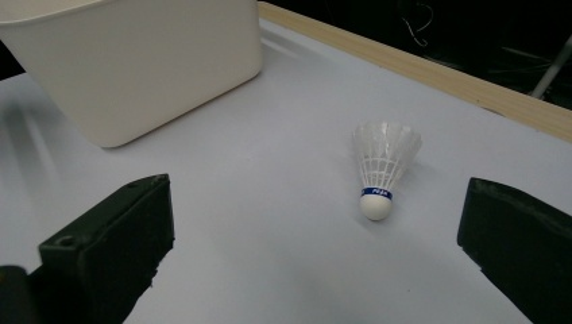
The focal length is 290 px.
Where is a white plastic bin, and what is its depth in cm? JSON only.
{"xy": [135, 54], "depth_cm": 28.1}
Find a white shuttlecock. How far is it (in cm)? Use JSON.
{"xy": [382, 168], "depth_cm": 24.6}
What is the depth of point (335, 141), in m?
0.319
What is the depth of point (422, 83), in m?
0.415
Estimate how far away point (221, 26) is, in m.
0.325
